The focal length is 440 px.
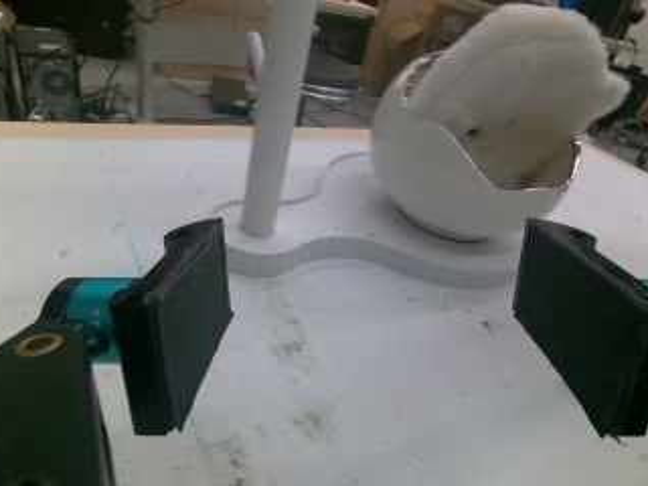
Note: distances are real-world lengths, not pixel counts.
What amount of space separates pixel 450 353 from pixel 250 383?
4.21 inches

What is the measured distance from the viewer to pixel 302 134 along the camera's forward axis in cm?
44.1

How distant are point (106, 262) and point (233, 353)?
8.7 centimetres

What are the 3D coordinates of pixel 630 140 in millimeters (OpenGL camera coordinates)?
(2421, 806, -3383)

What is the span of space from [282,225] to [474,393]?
143 mm

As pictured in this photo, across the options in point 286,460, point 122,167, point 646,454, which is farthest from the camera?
point 122,167

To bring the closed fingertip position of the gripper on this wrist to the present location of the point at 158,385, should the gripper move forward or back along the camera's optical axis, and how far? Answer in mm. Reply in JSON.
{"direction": "back", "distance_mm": 43}

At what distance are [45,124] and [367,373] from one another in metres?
0.30

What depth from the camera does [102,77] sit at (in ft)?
6.79

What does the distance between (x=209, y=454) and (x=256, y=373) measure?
0.133 feet

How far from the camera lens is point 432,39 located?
260.6 cm

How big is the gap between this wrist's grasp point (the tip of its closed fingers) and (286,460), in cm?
9.4

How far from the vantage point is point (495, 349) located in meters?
0.24

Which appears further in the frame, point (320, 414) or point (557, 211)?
point (557, 211)

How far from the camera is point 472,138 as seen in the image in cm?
28.0

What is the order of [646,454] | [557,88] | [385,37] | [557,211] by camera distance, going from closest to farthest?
1. [646,454]
2. [557,88]
3. [557,211]
4. [385,37]

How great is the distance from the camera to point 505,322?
0.26m

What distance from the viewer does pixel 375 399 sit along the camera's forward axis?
196 mm

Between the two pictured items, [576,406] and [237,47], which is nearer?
[576,406]

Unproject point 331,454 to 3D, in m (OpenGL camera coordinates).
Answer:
(0.003, -0.082, -0.170)

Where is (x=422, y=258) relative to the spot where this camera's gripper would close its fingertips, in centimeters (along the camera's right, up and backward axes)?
(4.9, -0.2, -16.1)

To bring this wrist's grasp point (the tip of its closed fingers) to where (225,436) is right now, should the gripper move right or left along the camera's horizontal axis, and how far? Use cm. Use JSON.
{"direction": "left", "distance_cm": 4.9}

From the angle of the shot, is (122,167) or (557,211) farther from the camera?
(557,211)

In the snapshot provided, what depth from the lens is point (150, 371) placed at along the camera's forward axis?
0.228ft

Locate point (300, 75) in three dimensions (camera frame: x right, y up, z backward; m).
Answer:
(-0.011, 0.081, -0.212)

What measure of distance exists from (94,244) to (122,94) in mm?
1927

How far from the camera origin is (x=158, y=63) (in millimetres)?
2190
